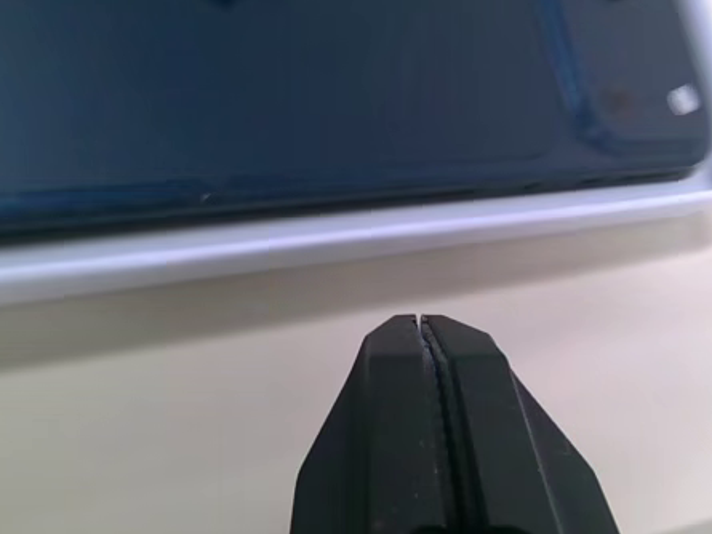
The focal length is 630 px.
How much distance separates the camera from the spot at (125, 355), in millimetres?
114 millimetres

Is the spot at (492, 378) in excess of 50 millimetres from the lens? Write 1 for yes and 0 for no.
1

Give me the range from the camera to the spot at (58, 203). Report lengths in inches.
4.0 inches

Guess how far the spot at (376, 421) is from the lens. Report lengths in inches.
2.6 inches

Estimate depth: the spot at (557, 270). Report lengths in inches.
5.9 inches

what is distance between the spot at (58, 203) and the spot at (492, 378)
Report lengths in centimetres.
7.4 centimetres

